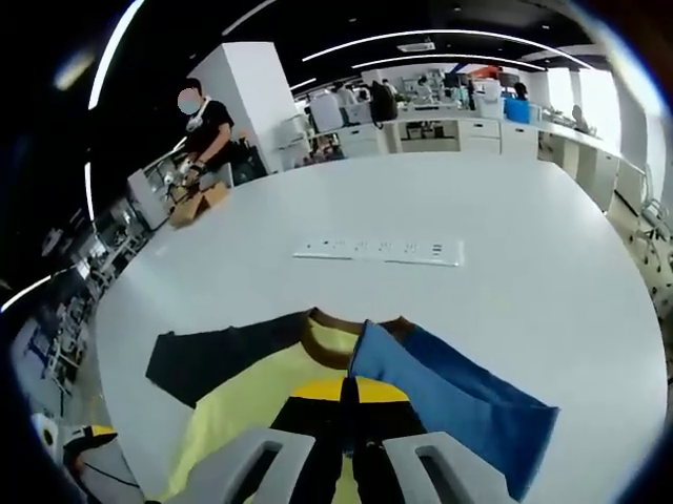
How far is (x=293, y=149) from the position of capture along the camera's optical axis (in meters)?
2.313

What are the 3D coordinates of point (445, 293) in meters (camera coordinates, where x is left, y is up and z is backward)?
(-0.128, -0.027, -0.267)

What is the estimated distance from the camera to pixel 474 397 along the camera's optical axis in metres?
0.164

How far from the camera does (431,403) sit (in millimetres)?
160

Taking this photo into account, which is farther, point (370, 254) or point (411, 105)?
point (411, 105)

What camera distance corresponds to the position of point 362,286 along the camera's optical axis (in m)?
0.316

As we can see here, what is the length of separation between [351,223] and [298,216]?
0.167m

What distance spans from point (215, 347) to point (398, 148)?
2886mm

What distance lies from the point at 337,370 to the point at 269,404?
0.091 m

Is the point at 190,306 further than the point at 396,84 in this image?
No

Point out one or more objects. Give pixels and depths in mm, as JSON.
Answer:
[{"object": "white power strip", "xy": [381, 251], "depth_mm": 360}, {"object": "blue sleeve", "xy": [463, 403], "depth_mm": 160}, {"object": "brown collar", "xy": [331, 347], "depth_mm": 249}]

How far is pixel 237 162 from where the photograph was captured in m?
1.192

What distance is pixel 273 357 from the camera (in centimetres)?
25.9

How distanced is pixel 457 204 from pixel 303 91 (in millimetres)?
6210

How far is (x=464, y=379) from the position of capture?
0.179m

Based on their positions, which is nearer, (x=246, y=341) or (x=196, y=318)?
(x=246, y=341)

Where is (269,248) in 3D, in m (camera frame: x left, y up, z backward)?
(0.168, 0.053, -0.467)

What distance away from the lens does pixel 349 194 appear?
560 millimetres
